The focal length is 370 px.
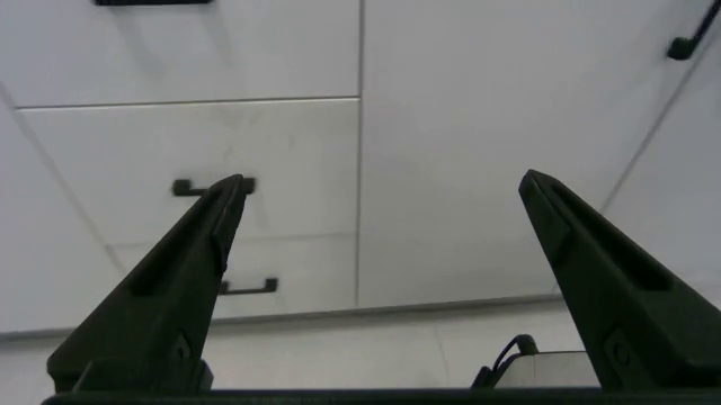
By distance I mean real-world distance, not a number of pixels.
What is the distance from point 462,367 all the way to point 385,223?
40.1 centimetres

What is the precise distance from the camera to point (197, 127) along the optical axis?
408 millimetres

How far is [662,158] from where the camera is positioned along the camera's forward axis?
0.52m

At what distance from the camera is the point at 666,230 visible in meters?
0.63

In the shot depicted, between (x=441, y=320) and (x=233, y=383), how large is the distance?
0.45 metres

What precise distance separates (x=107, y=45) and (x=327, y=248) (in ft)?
1.16

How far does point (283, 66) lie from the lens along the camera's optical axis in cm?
37.5

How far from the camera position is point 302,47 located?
0.36 meters

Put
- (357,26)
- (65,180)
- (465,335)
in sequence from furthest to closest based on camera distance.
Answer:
(465,335) → (65,180) → (357,26)

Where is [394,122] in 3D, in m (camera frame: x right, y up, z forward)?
(0.042, 0.100, 0.429)

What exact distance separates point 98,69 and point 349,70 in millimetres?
248

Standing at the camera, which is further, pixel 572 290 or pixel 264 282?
pixel 264 282

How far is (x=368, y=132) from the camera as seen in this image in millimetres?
433

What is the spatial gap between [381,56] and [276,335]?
0.61m

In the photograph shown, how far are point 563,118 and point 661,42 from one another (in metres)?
0.12

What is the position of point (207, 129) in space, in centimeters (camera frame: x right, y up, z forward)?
(-16.8, 8.8, 41.1)

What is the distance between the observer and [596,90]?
1.442 ft

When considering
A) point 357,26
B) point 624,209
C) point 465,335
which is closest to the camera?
point 357,26

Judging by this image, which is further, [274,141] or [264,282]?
[264,282]

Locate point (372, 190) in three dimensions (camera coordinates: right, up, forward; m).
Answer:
(0.018, 0.023, 0.492)

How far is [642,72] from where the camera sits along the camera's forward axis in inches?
16.99

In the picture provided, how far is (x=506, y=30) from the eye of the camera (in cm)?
37.5

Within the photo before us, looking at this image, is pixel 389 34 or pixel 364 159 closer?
pixel 389 34
